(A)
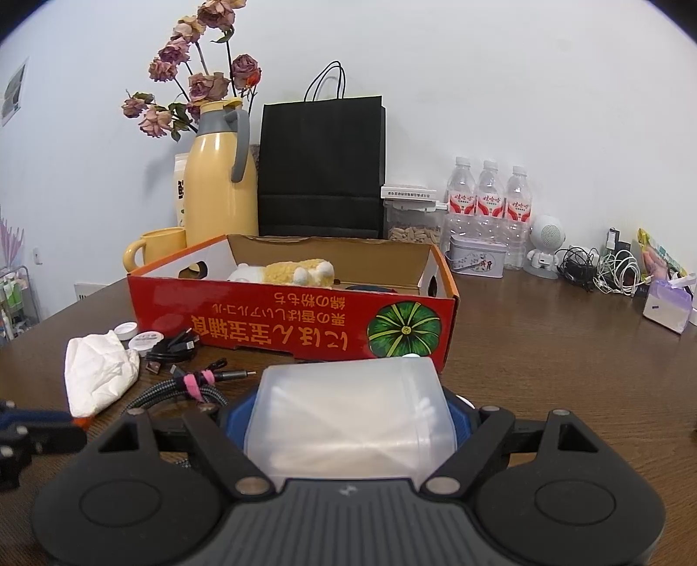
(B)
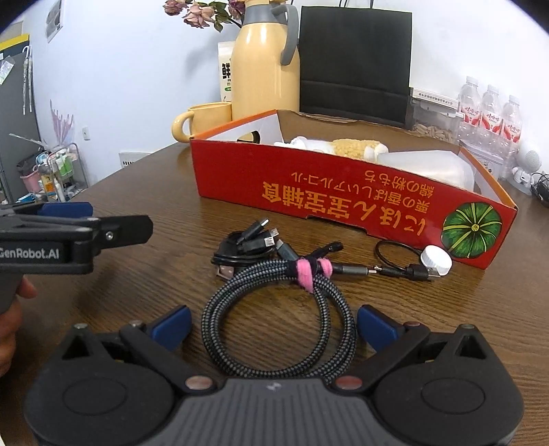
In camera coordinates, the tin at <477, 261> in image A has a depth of 55.8 cm.
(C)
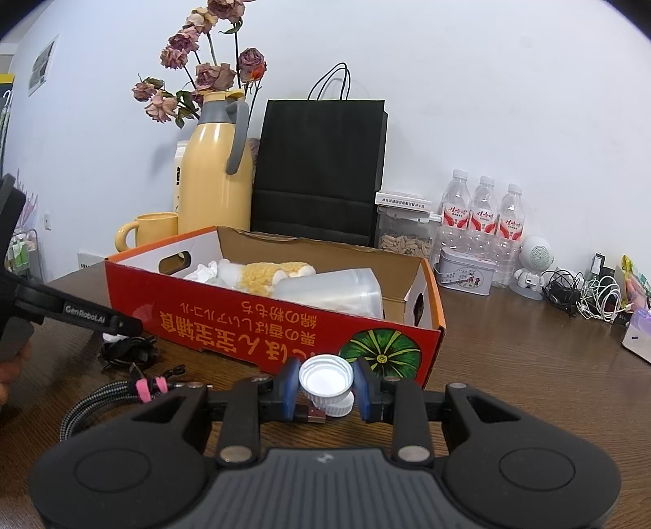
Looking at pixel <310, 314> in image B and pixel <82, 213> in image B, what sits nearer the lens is pixel <310, 314> in image B.
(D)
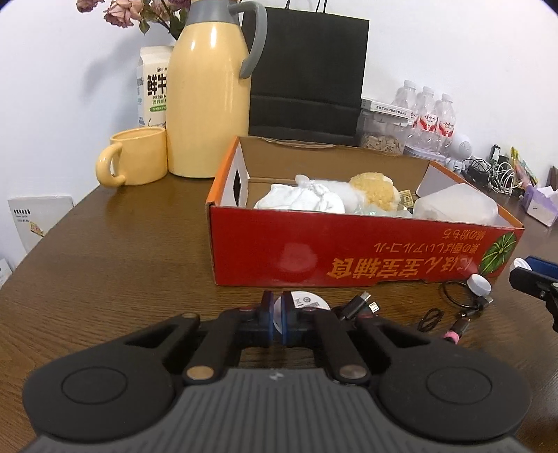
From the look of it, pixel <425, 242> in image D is 18.4 cm from the camera.
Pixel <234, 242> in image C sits 45.8 cm from the camera.
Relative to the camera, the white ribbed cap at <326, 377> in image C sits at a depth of 12.9 cm.
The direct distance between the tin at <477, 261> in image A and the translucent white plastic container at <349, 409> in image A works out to 52.2 cm.
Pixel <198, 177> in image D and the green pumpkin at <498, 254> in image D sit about 41.7 cm from each other.
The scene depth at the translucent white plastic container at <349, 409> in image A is 11.2 cm.
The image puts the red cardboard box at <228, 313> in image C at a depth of 22.7 cm.
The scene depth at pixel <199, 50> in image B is 62.4 cm.
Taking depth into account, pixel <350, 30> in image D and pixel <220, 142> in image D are 34.8 cm apart.
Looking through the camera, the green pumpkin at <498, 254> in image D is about 20.4 cm away.
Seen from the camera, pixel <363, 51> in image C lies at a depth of 52.7 cm.
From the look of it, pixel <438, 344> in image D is 6.4 cm from the camera.
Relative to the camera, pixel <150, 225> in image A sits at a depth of 81.9 cm.
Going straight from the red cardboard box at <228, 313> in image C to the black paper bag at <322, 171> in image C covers 41.1 cm.
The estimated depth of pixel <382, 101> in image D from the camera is 56.7 cm.
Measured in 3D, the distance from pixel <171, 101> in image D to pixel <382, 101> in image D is 50.6 cm.
